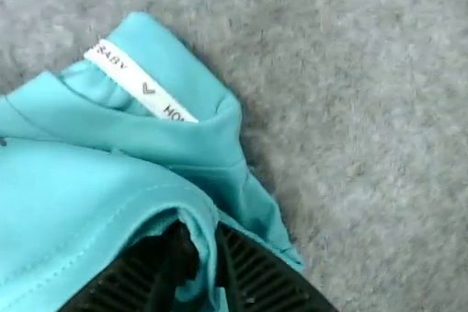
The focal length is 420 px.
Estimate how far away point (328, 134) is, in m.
0.19
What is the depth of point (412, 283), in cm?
19.7
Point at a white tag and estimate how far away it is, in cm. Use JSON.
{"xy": [106, 55], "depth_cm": 16.4}
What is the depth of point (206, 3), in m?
0.19
